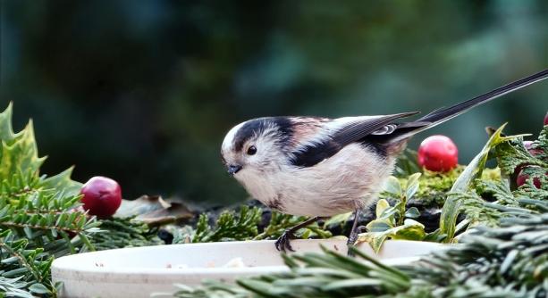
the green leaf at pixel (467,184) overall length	4.0 centimeters
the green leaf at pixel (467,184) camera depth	37.8 centimeters
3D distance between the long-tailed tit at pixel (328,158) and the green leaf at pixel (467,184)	9.1 centimeters
